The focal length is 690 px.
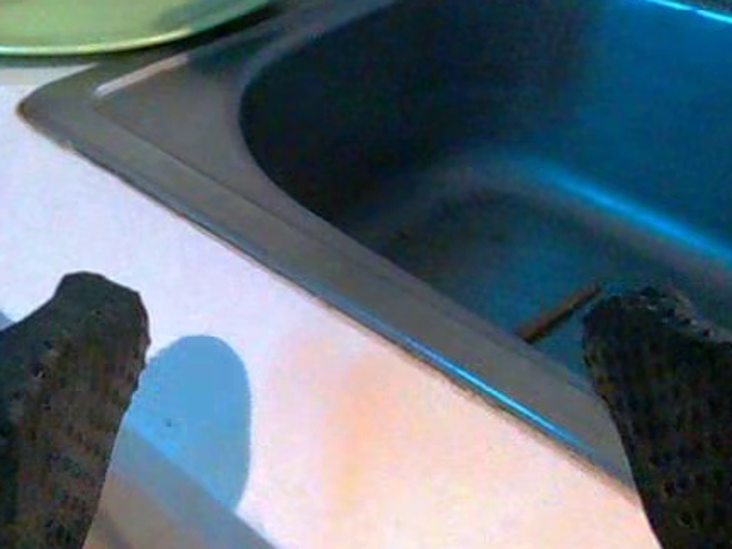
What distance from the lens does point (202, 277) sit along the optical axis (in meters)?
0.20

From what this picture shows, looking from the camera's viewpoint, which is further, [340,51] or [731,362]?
[340,51]

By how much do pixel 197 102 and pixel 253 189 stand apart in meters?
0.07

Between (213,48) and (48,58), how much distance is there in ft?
0.24

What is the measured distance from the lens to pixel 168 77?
290 mm

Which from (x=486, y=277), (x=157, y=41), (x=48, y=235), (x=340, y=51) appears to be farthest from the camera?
(x=486, y=277)

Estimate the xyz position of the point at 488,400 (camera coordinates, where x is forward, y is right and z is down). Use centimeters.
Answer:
(18.0, 3.1, 3.2)

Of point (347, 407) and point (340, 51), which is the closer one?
point (347, 407)

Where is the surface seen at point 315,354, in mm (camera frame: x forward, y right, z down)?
(185, -14, 21)

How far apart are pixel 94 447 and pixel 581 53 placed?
476mm

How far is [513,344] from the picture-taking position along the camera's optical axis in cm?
19.5

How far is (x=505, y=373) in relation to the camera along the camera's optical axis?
18.6 cm

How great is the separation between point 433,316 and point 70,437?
13.5 centimetres

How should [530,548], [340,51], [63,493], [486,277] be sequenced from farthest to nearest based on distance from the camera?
1. [486,277]
2. [340,51]
3. [530,548]
4. [63,493]

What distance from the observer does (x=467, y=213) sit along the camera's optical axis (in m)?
0.52

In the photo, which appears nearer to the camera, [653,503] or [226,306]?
[653,503]

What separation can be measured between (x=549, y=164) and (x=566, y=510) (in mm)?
411

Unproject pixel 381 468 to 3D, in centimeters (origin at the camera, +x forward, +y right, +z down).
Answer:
(16.2, 0.3, 4.5)

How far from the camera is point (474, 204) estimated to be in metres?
0.53

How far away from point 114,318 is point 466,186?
0.46m

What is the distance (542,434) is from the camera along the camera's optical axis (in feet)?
0.57

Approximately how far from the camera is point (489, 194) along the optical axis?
53.7 cm

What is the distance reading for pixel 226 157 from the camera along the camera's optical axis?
0.820ft
